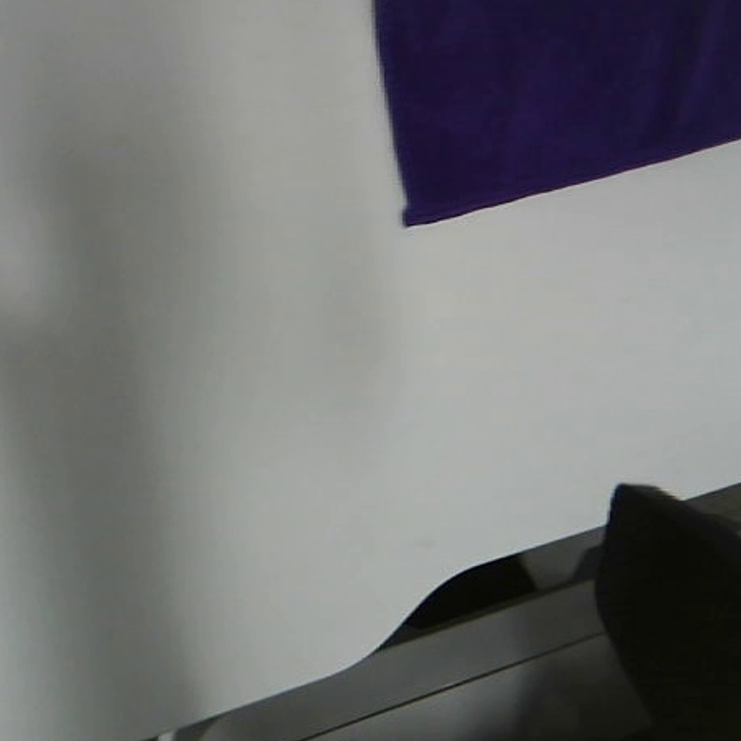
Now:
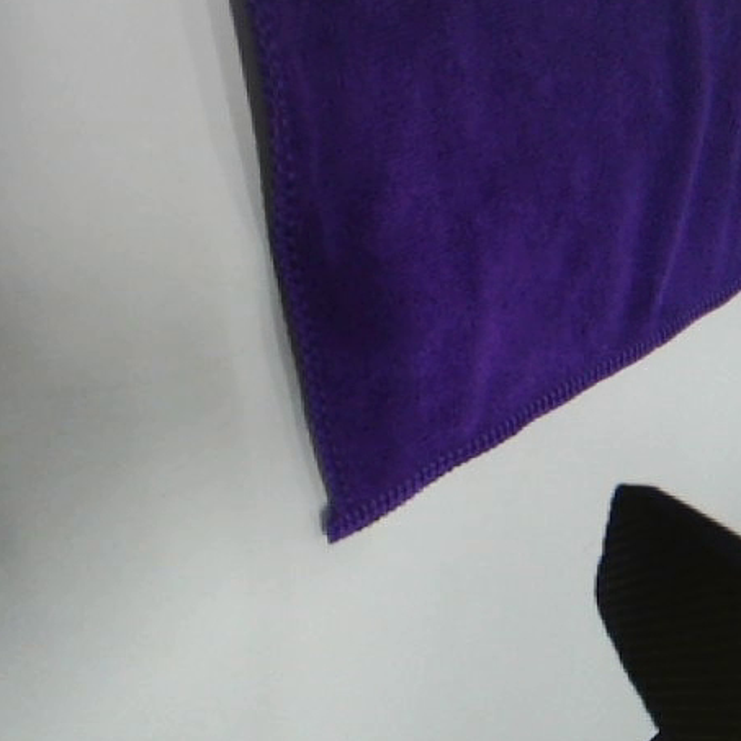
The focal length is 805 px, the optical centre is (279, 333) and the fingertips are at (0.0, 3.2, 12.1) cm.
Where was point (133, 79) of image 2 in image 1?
out of view
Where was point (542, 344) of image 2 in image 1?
[573, 134]
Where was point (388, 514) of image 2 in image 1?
[447, 219]
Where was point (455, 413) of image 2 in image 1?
[500, 164]
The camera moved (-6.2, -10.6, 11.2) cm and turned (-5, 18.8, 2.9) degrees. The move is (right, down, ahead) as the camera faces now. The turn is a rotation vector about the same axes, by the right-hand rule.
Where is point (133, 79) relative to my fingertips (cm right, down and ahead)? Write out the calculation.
Match in image 1: out of view, so can't triangulate
Depth by eye ≈ 12.9 cm
Right of the camera = (x - centre x) · depth / focal length = (133 - 279) · 12.9 / 805 = -2.3 cm
Down from the camera = (y - centre y) · depth / focal length = (79 - 333) · 12.9 / 805 = -4.1 cm
From the fingertips = (right, down, depth) - fingertips = (-2.3, -4.1, 12.9) - (0.0, 3.2, 12.1) = (-2.3, -7.3, 0.8) cm
Between the fingers? no
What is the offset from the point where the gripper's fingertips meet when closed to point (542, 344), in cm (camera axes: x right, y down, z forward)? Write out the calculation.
Match in image 1: (573, 134)
Lens distortion: small
With the camera's turn undone = (573, 134) rotated by (5, -18.8, -2.9) degrees = (289, 64)
Disparity in y = 64 - 344 = -280 px
Pixels from centre = 64 - 333 = -269 px
Depth = (focal length · move down - pixels from centre · move ahead) / disparity = (805 · (-10.6) - (-269) · 11.2) / (-280) = (-8533 - (-3012.8)) / (-280) = -5520.2 / (-280) = 19.7 cm
Right of the camera = (x - centre x) · depth / focal length = (542 - 279) · 19.7 / 805 = 6.4 cm
Down from the camera = (y - centre y) · depth / focal length = (344 - 333) · 19.7 / 805 = 0.3 cm
From the fingertips = (right, down, depth) - fingertips = (6.4, 0.3, 19.7) - (0.0, 3.2, 12.1) = (6.4, -2.9, 7.6) cm
Between the fingers? no
